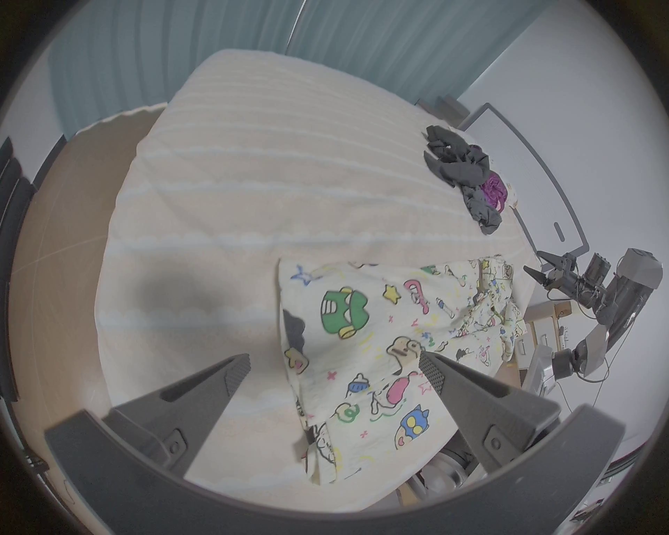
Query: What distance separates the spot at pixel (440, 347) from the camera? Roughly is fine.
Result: 7 inches
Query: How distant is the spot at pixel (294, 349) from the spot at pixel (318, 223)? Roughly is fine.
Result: 6 inches
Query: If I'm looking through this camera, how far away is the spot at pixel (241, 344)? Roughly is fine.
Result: 5 inches
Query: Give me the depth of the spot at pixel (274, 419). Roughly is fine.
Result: 5 inches
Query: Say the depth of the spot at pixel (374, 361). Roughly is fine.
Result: 6 inches
